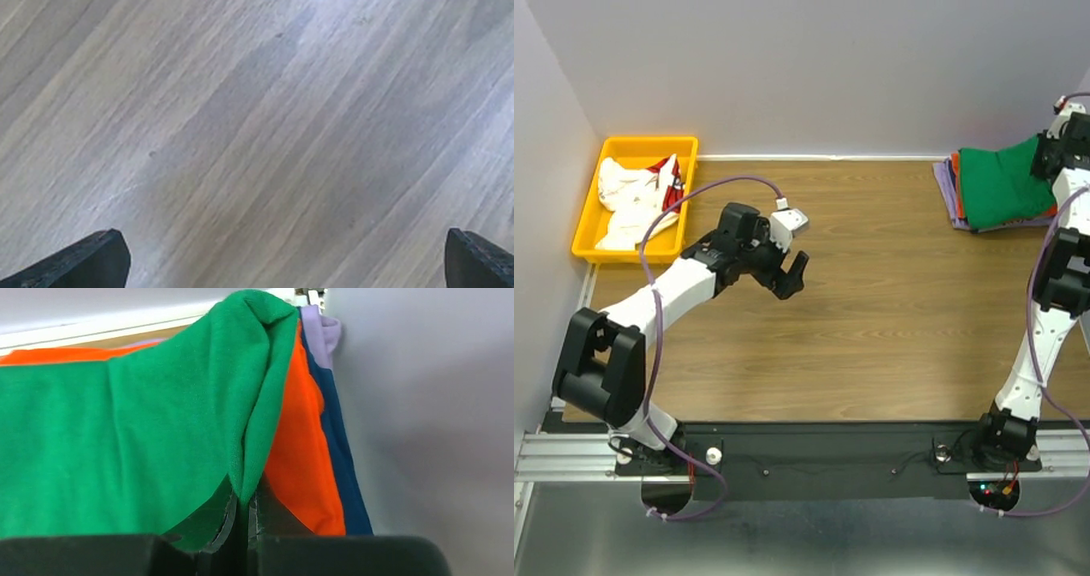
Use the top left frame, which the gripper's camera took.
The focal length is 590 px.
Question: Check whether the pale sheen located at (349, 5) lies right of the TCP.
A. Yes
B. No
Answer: A

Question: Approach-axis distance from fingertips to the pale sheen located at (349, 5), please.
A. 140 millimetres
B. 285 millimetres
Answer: A

